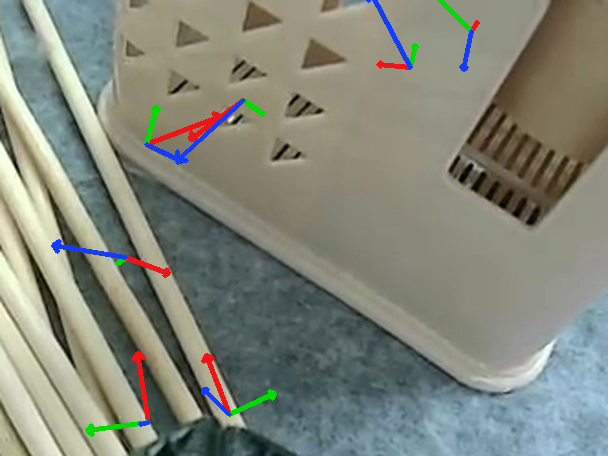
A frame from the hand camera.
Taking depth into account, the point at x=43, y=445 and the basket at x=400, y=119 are 0.101 m apart.
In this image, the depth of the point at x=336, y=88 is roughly 0.179 m.
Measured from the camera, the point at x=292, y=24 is 0.174 m away.
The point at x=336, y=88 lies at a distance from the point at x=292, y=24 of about 0.016 m.
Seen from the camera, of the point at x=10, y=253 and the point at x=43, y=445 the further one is the point at x=10, y=253.
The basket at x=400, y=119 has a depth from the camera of 0.176 m.
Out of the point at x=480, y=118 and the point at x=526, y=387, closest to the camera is the point at x=480, y=118.
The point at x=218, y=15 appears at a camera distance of 0.183 m.
